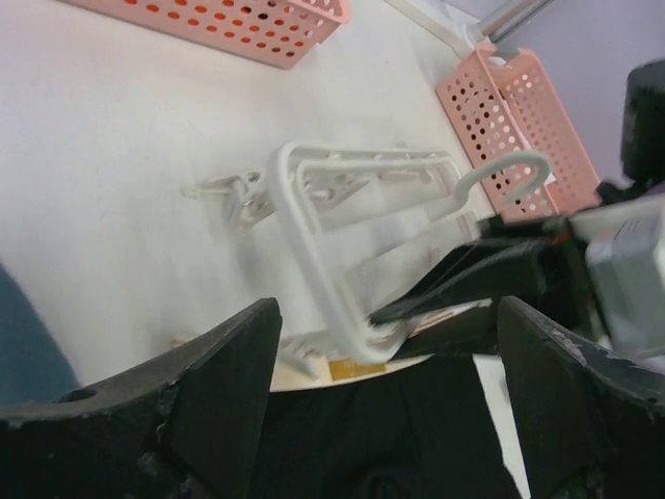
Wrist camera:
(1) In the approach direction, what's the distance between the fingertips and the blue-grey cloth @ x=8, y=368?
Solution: 0.8 centimeters
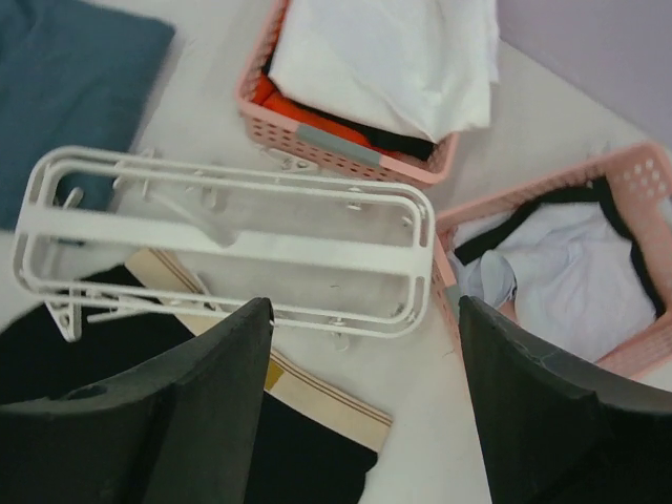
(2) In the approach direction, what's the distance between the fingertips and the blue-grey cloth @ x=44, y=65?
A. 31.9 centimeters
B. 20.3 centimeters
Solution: A
